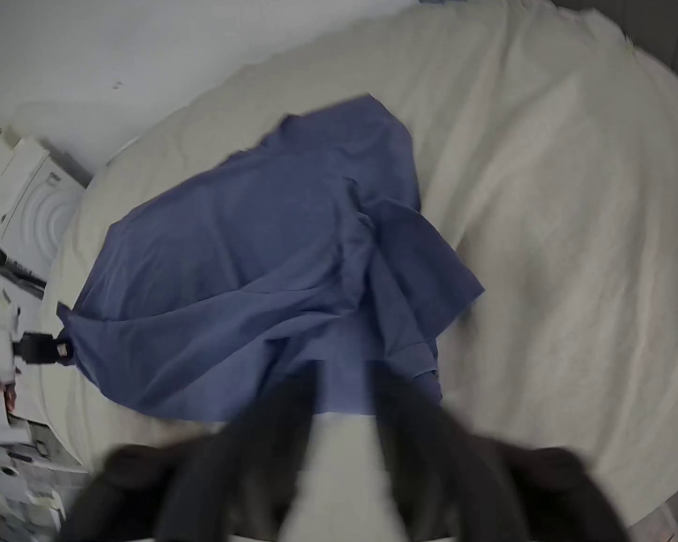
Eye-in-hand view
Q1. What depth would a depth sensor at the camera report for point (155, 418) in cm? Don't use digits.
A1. Twenty-three centimetres

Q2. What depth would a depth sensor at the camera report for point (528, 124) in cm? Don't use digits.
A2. Twenty centimetres

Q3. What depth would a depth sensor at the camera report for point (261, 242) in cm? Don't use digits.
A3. Twenty-six centimetres

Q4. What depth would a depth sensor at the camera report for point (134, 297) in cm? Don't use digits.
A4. Thirty-two centimetres

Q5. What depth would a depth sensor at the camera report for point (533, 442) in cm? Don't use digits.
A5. Thirteen centimetres

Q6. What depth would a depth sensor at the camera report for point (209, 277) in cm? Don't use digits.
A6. Twenty-seven centimetres

